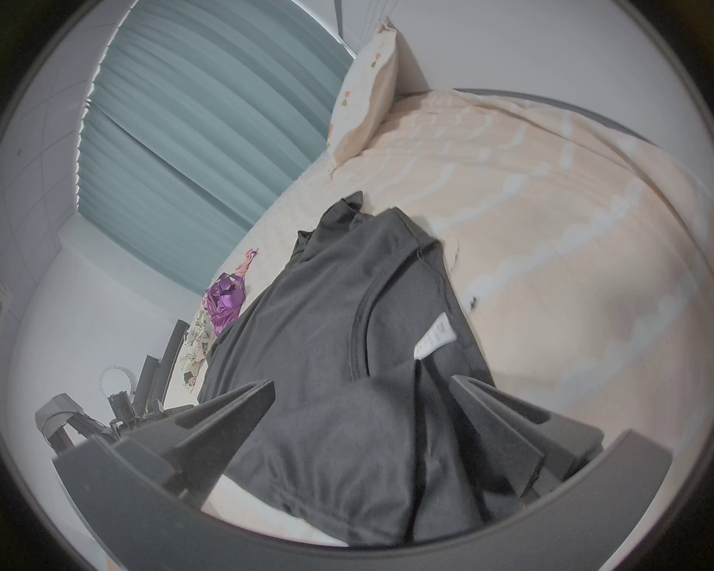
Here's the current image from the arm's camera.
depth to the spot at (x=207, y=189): 1328 mm.
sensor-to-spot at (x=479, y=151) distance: 181 mm.
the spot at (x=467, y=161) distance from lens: 186 mm.
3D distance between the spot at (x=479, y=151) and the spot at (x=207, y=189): 1981 mm.
